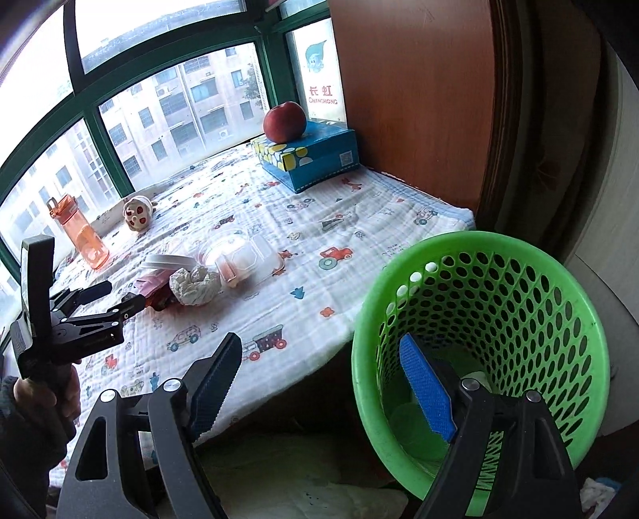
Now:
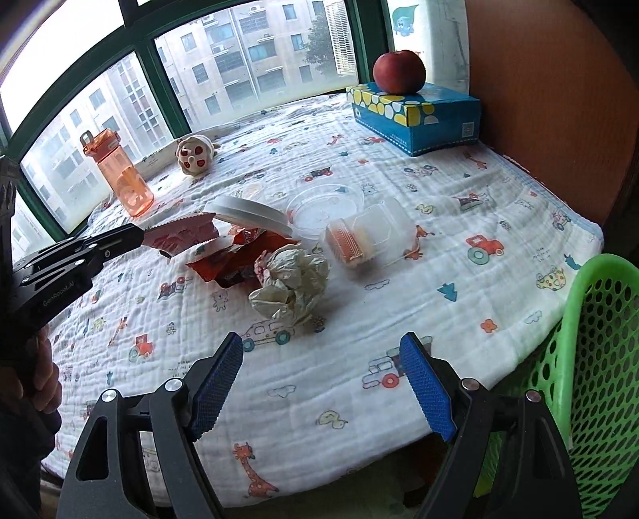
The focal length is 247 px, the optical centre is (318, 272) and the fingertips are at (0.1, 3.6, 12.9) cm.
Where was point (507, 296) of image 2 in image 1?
[349, 288]
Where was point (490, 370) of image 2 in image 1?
[325, 342]
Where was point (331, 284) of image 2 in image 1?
[222, 300]
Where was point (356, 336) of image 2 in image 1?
[234, 330]
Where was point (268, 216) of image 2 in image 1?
[181, 262]
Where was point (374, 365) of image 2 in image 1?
[244, 347]
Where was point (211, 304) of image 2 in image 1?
[152, 325]
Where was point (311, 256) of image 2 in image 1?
[200, 282]
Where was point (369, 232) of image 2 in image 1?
[241, 261]
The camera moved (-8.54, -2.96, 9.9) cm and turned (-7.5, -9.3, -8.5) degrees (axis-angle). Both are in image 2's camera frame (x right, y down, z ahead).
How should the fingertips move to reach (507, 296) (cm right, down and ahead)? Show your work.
Same point in image 1: (349, 288)
Lens distortion: too large to triangulate
Depth by eye ≈ 16.4 cm
Right of the camera ≈ 16.1 cm
Down from the camera ≈ 2.0 cm
Offset = (right, down, depth) − fingertips = (16.1, 2.0, 16.4) − (0.1, 3.6, 12.9) = (16.0, -1.6, 3.5) cm
Between the fingers? no
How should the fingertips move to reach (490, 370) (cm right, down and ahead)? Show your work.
Same point in image 1: (325, 342)
Lens distortion: too large to triangulate
Depth by eye ≈ 13.4 cm
Right of the camera ≈ 12.3 cm
Down from the camera ≈ 7.0 cm
Offset = (right, down, depth) − fingertips = (12.3, 7.0, 13.4) − (0.1, 3.6, 12.9) = (12.2, 3.4, 0.5) cm
Between the fingers? no
